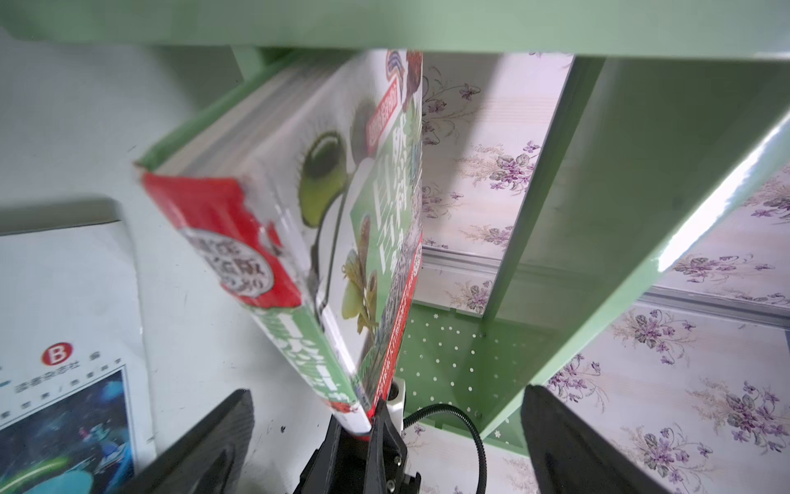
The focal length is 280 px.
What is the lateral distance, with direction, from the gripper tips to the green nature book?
0.025 m to the left

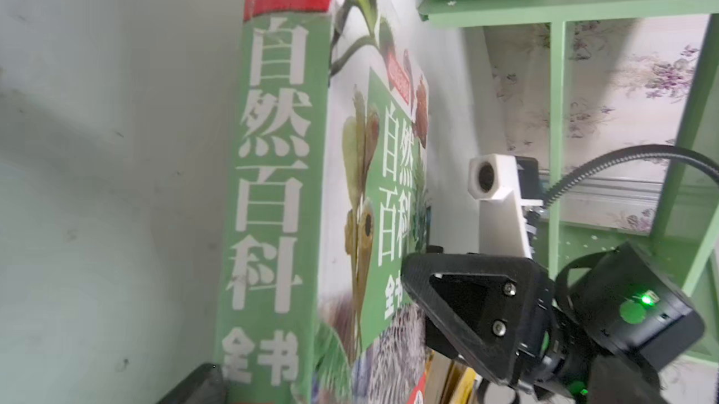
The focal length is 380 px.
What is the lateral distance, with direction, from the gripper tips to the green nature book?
0.023 m to the left

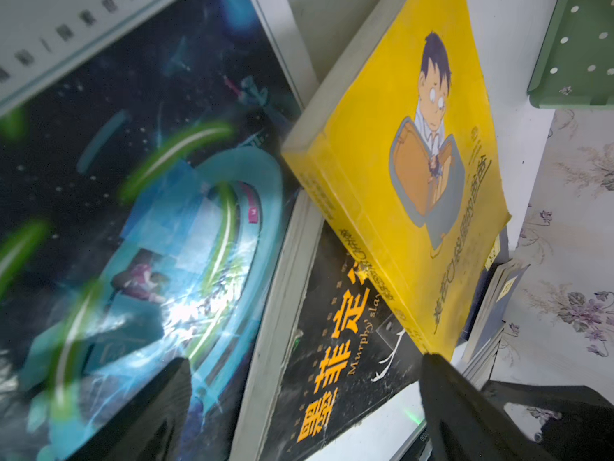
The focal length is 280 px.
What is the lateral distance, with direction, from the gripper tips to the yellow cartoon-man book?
0.037 m to the right

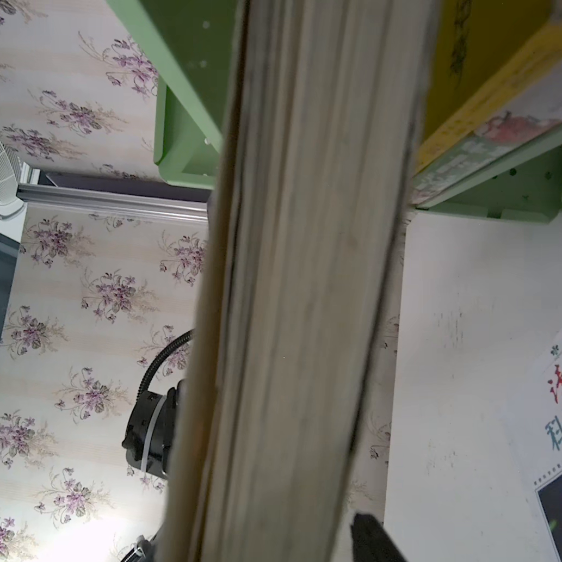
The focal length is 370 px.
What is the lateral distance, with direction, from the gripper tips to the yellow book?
0.066 m to the right

